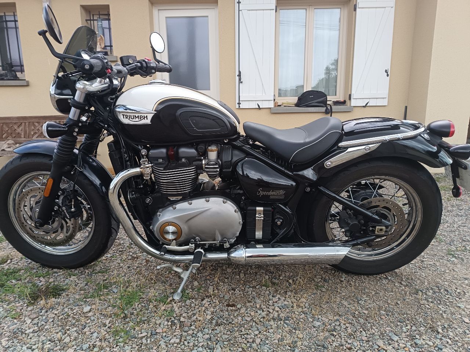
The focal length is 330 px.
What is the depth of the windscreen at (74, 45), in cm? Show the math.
Edges: (90, 27), (66, 72)
Physical size ≈ 20.8 cm
Apparent size = sqrt((90 - 66)^2 + (72 - 27)^2) = 51 px
Distance from the camera = focal length * physical size / apparent size = 330 * 20.8 / 51 = 134.6 cm
